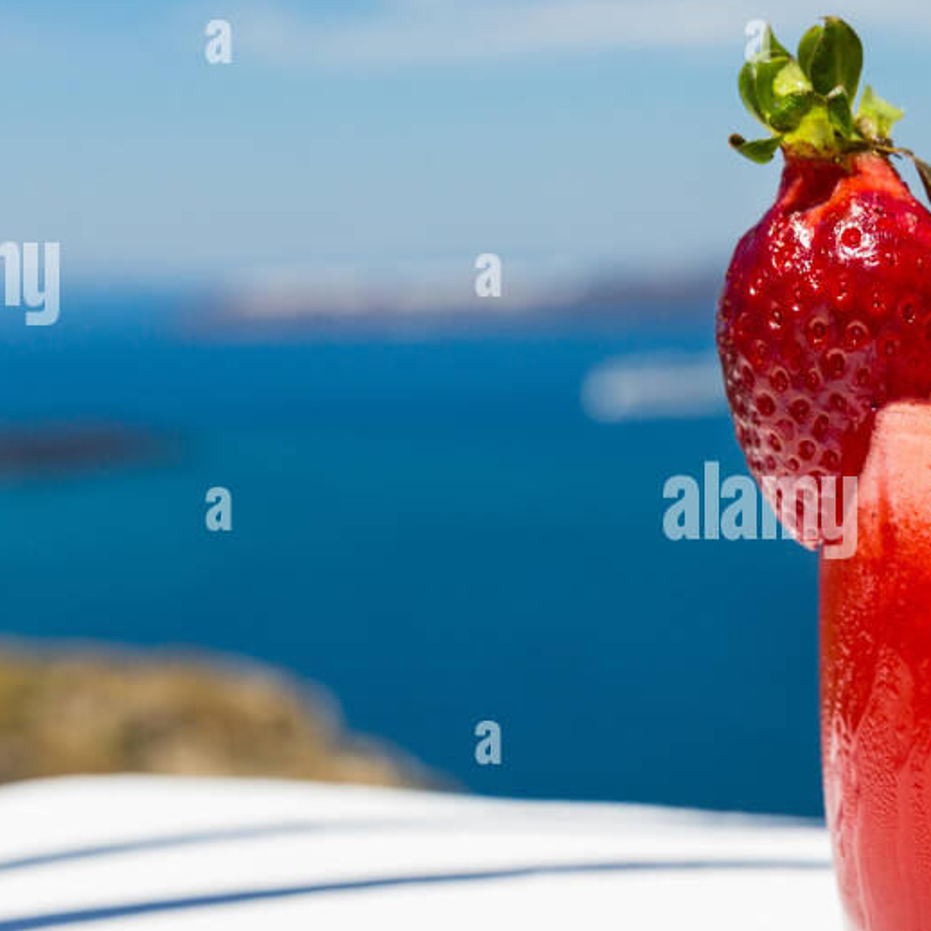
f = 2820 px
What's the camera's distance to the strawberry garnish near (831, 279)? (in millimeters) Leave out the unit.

318

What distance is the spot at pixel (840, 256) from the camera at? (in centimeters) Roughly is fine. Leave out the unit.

32

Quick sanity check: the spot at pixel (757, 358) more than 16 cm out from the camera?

yes

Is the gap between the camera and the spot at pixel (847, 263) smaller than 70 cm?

yes

